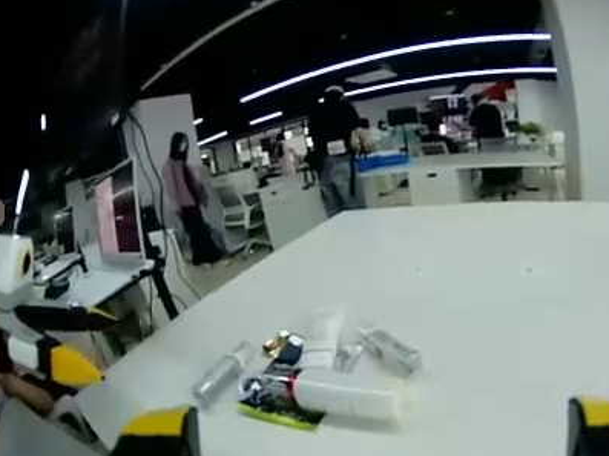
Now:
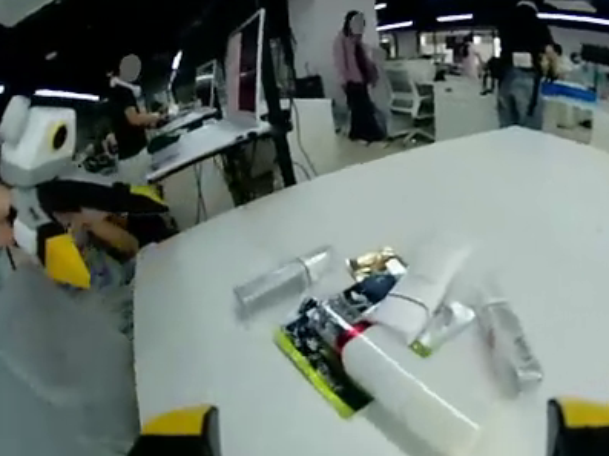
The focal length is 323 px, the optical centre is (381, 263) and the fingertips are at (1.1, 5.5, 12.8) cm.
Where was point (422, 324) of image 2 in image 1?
[333, 361]
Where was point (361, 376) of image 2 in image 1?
[312, 403]
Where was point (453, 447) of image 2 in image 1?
[392, 412]
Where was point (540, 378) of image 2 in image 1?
[418, 356]
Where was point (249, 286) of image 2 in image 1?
[201, 381]
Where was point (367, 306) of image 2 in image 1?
[291, 367]
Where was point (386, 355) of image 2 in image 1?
[321, 383]
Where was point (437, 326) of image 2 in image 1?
[341, 362]
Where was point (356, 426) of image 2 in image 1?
[322, 431]
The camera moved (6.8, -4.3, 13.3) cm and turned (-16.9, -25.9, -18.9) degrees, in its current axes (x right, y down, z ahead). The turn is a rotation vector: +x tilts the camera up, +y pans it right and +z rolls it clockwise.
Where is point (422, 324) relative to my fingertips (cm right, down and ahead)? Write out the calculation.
Match in image 1: (333, 361)
Lens distortion: small
Without the rotation = (333, 361) rotated by (16.9, 25.9, 18.9) degrees = (466, 268)
Disparity in y = 268 - 324 = -56 px
Pixels from centre = 268 - 263 = 5 px
Depth = (focal length * move down - pixels from centre * move ahead) / disparity = (323 * (-4.3) - 5 * 13.3) / (-56) = (-1388.9 - 66.5) / (-56) = -1455.4 / (-56) = 26.0 cm
Right of the camera = (x - centre x) * depth / focal length = (422 - 381) * 26.0 / 323 = 3.3 cm
Down from the camera = (y - centre y) * depth / focal length = (324 - 263) * 26.0 / 323 = 4.9 cm
From the fingertips = (right, down, depth) - fingertips = (3.3, 4.9, 26.0) - (1.1, 5.5, 12.8) = (2.2, -0.6, 13.2) cm
Would the fingertips close on that exact spot? no
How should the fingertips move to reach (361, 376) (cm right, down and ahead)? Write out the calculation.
Match in image 1: (312, 403)
Lens distortion: significant, but it mostly cancels in the depth
Without the rotation = (312, 403) rotated by (16.9, 25.9, 18.9) degrees = (435, 295)
Disparity in y = 295 - 376 = -81 px
Pixels from centre = 295 - 263 = 32 px
Depth = (focal length * move down - pixels from centre * move ahead) / disparity = (323 * (-4.3) - 32 * 13.3) / (-81) = (-1388.9 - 425.6) / (-81) = -1814.5 / (-81) = 22.4 cm
Right of the camera ≈ -1.5 cm
Down from the camera ≈ 8.2 cm
From the fingertips = (right, down, depth) - fingertips = (-1.5, 8.2, 22.4) - (1.1, 5.5, 12.8) = (-2.6, 2.7, 9.6) cm
Would the fingertips close on that exact spot? no
